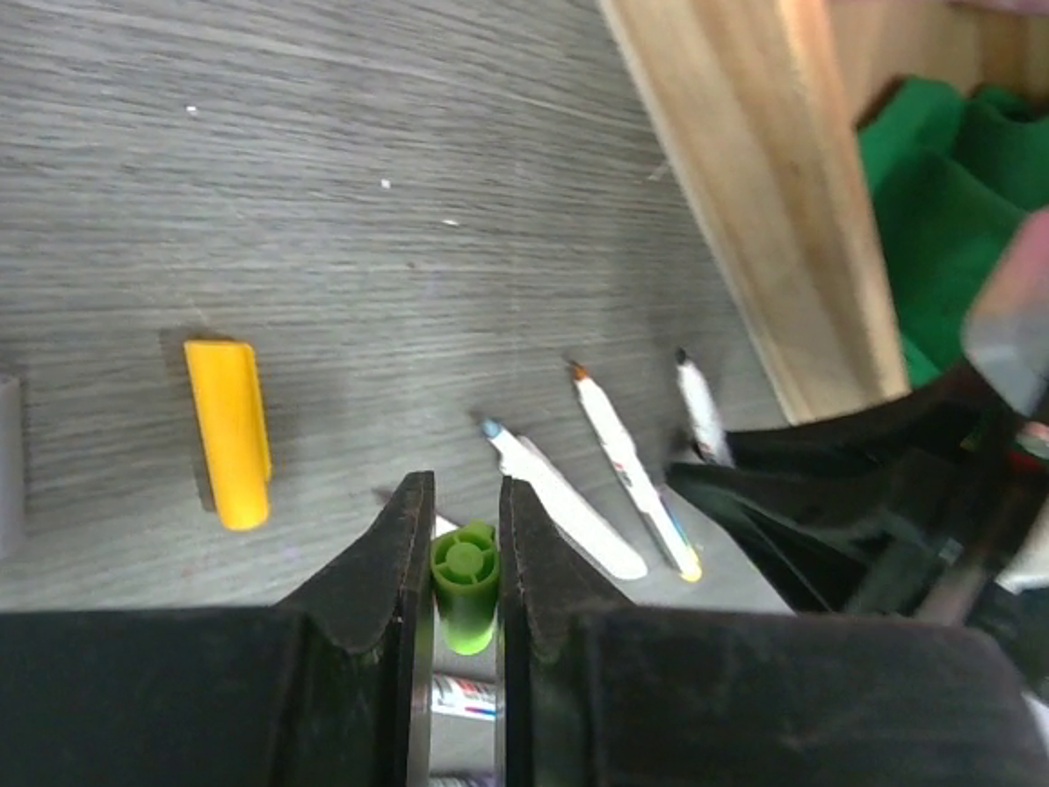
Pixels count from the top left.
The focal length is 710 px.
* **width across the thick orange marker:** 0.012 m
